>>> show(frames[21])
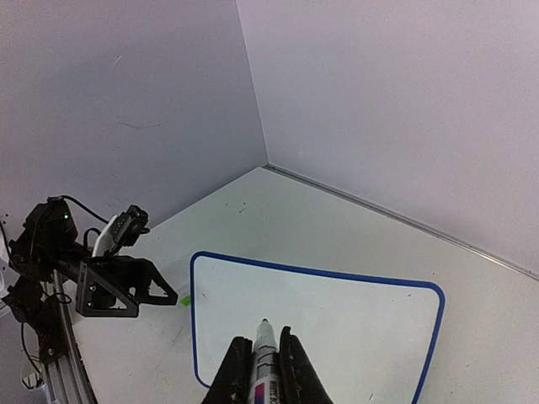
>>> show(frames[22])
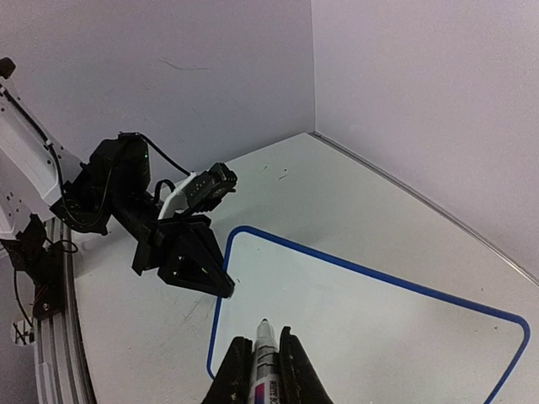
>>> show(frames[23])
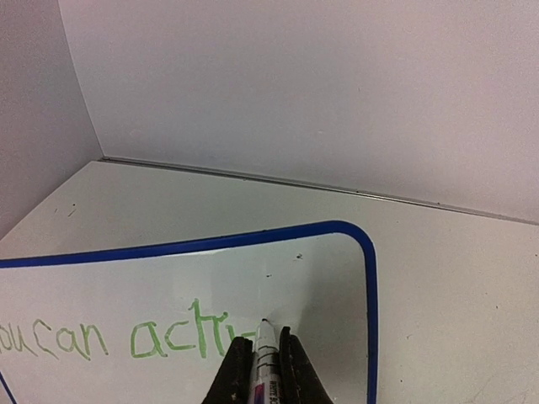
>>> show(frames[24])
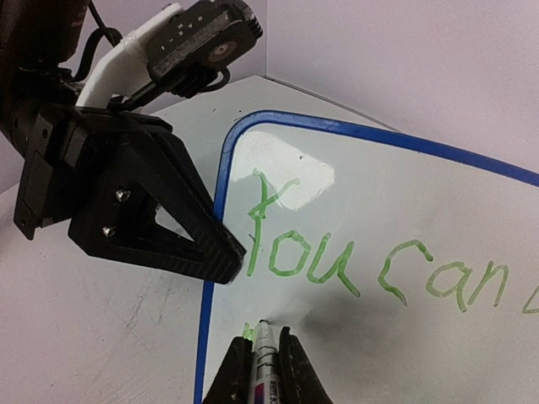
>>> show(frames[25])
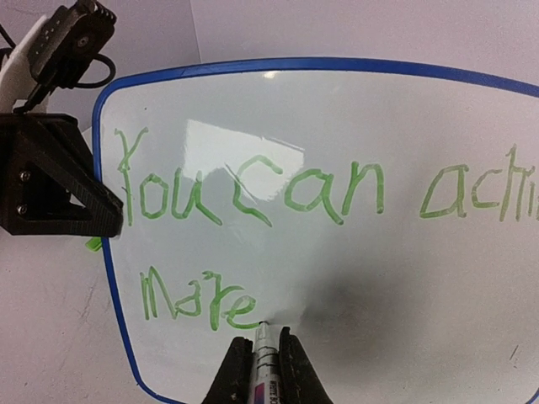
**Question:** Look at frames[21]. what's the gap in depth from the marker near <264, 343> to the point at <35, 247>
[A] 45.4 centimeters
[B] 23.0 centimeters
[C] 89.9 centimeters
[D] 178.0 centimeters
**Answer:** B

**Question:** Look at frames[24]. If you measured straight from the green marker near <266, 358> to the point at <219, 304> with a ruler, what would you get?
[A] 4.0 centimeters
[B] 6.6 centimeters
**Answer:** B

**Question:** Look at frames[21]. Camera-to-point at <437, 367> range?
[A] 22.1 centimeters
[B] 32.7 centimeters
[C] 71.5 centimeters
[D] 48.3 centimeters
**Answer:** B

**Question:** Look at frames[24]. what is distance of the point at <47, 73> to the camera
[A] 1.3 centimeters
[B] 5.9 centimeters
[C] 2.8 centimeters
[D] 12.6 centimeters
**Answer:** D

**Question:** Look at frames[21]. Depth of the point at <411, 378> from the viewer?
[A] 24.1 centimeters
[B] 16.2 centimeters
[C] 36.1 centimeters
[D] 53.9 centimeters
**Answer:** A

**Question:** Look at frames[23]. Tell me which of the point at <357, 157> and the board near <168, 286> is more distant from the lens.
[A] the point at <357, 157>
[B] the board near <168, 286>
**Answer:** A

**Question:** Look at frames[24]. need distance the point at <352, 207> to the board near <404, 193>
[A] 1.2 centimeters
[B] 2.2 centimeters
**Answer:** B

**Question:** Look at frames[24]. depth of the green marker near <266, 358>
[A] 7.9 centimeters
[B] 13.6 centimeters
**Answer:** A

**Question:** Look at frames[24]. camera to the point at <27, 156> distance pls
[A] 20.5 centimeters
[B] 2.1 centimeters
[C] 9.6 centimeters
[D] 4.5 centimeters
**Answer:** C

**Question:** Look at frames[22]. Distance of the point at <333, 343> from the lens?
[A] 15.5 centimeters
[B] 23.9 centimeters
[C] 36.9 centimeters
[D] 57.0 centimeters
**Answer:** B

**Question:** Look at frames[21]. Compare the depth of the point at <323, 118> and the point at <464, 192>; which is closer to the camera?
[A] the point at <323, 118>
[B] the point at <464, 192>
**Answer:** B

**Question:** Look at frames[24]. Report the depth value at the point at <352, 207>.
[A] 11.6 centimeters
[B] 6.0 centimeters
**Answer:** A

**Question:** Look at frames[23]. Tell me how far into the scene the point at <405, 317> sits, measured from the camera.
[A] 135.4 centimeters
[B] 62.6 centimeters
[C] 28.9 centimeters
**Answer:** C

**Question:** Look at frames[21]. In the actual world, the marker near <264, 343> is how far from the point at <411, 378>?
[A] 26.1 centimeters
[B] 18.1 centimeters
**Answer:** A

